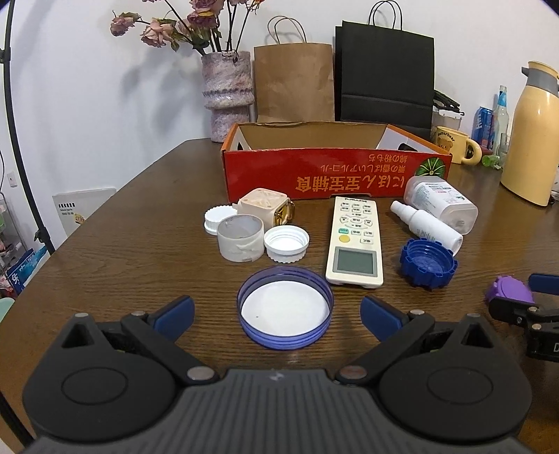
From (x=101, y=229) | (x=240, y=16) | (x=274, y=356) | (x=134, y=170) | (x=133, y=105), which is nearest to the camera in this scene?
(x=274, y=356)

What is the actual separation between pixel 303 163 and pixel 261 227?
115 millimetres

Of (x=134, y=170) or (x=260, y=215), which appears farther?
(x=134, y=170)

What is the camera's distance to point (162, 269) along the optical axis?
0.229 metres

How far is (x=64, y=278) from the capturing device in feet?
0.693

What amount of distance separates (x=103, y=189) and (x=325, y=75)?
881 millimetres

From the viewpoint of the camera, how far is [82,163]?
0.795 meters

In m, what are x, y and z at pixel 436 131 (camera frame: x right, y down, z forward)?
(0.414, -0.265, 0.552)

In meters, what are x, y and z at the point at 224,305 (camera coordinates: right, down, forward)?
(-0.042, 0.056, 0.194)

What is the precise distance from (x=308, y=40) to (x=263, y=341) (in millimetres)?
741

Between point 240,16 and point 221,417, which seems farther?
point 240,16

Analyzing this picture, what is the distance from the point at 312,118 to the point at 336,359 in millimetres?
612

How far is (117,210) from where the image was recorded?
340 mm

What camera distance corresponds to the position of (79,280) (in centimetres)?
21.1

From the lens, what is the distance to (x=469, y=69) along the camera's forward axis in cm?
54.8

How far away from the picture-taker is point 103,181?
837 mm

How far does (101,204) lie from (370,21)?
3.767 ft

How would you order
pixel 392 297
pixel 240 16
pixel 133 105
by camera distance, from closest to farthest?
pixel 392 297
pixel 240 16
pixel 133 105

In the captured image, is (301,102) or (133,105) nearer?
(301,102)

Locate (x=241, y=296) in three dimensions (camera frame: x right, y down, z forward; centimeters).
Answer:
(-2.7, 4.6, 18.3)

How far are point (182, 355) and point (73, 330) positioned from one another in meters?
0.046

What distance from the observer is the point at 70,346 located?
6.2cm

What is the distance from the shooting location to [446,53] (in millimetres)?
537
